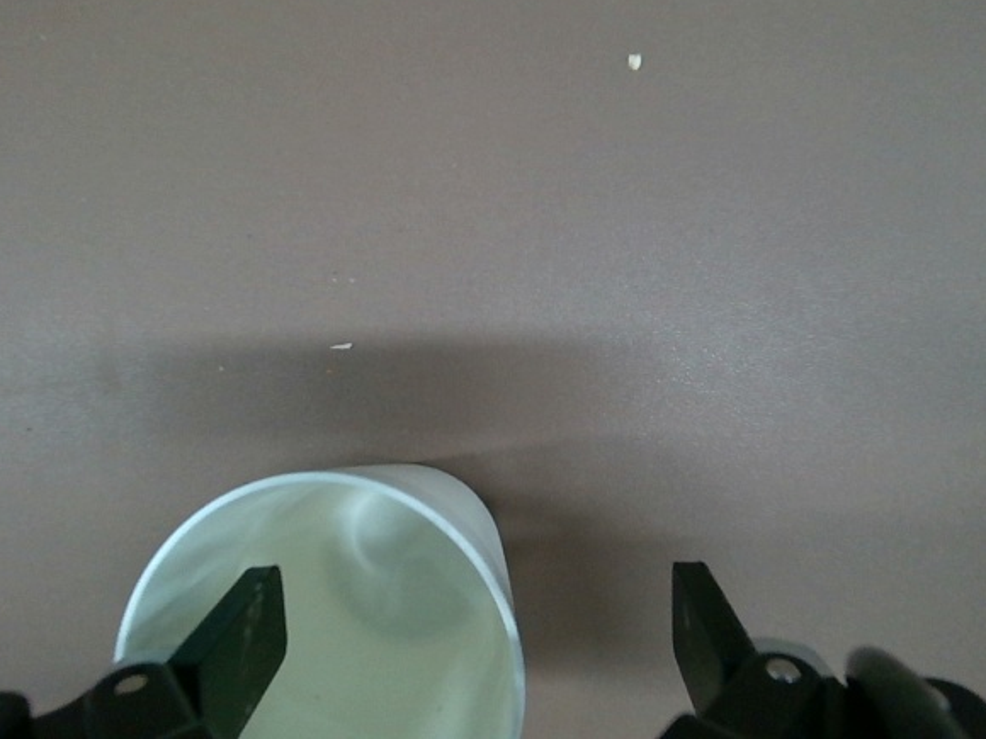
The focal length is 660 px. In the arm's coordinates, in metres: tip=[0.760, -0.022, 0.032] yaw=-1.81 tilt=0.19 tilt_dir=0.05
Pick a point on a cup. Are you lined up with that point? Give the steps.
Cup: at (402, 627)
Where the gripper would land: (486, 549)
Gap right in the picture ~ -0.027 m
Gap up in the picture ~ -0.025 m
Picture right, in the arm's axes = (cos(yaw), sin(yaw)) = (cos(-1.81), sin(-1.81)) = (-0.237, -0.972)
Picture up, in the arm's axes = (-sin(yaw), cos(yaw)) = (0.972, -0.237)
Move = gap right * picture right + gap up * picture up = -0.027 * (-0.237, -0.972) + (-0.025) * (0.972, -0.237) = (-0.018, 0.032) m
Target = tip + move = (0.760, -0.022) + (-0.018, 0.032) = (0.742, 0.010) m
Distance to move = sqrt((-0.018)**2 + 0.032**2) = 0.037 m
Lined up (within 0.02 m)? 0.037 >= 0.02, so no
